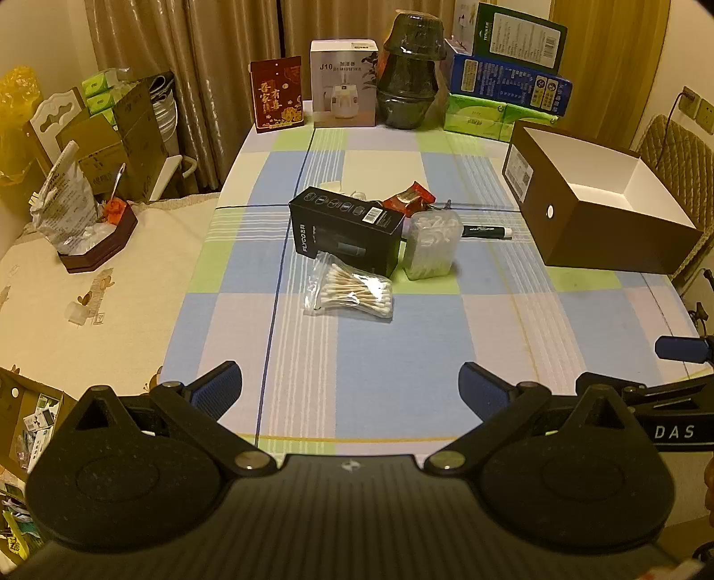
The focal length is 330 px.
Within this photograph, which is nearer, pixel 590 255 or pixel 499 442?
pixel 499 442

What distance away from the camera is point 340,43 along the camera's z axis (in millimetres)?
540

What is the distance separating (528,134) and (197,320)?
0.54 meters

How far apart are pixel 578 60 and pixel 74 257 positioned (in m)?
1.54

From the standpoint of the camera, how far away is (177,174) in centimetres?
126.6

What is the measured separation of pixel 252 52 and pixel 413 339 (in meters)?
1.54

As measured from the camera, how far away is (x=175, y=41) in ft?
3.46

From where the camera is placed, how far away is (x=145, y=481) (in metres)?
0.05

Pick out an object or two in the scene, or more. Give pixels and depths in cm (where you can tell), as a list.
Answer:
- dark wrapped pot (411, 72): 54.9 cm
- black box (346, 234): 36.0 cm
- white humidifier box (344, 90): 58.5 cm
- clear swab tub (431, 246)
- dark tray (101, 246): 75.0 cm
- red packet (408, 199): 46.5 cm

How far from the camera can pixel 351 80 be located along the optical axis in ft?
1.87

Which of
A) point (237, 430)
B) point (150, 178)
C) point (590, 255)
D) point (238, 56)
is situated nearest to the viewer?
point (237, 430)

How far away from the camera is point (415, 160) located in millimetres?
573

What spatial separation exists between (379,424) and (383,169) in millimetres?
423

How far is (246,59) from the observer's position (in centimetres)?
125.1

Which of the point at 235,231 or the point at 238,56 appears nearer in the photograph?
the point at 235,231

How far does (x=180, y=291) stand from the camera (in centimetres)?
71.4

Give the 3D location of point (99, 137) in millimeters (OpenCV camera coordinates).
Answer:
(-804, -476, 763)

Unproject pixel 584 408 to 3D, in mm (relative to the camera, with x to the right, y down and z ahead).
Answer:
(63, 33, 69)
